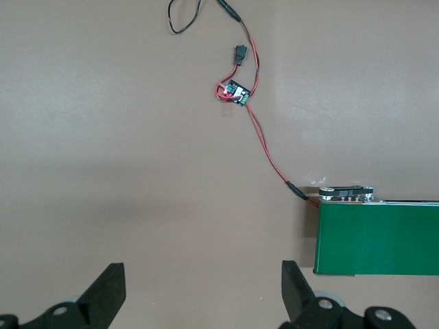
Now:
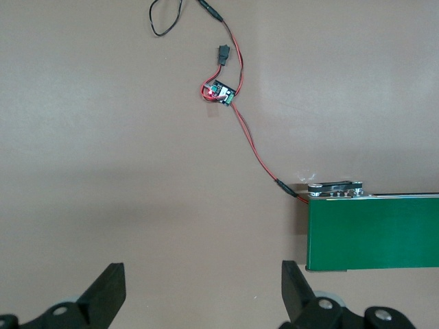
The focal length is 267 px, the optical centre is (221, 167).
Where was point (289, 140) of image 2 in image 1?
[301, 143]
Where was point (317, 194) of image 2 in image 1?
[329, 198]
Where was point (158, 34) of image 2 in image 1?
[176, 31]
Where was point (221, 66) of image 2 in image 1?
[237, 66]
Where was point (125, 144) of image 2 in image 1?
[138, 140]
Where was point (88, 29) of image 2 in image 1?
[106, 23]
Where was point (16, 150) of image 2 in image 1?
[28, 142]
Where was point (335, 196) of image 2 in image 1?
[346, 200]
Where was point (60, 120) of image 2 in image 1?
[73, 114]
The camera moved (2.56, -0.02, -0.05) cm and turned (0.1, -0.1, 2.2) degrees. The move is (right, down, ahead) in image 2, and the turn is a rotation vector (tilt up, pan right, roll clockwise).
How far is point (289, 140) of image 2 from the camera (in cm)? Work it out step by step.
In image 1: (301, 143)
Lens distortion: small
Without the rotation = (301, 143) rotated by (-0.1, 0.1, -2.2) degrees = (301, 140)
Disparity in x = 301 − 289 = 12 px
Pixels from centre = 301 − 221 = 80 px
Depth = (focal length × move right − pixels from centre × move ahead) ÷ disparity = (267 × 2.56 − 80 × (-0.05)) ÷ 12 = (683.52 − (-4)) ÷ 12 = 687.52 ÷ 12 = 57.3 cm
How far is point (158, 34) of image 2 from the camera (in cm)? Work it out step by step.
In image 1: (176, 31)
Lens distortion: small
Without the rotation = (176, 31) rotated by (-0.1, 0.1, -2.2) degrees = (171, 33)
Disparity in x = 171 − 158 = 13 px
Pixels from centre = 171 − 221 = -50 px
Depth = (focal length × move right − pixels from centre × move ahead) ÷ disparity = (267 × 2.56 − (-50) × (-0.05)) ÷ 13 = (683.52 − 2.5) ÷ 13 = 681.02 ÷ 13 = 52.4 cm
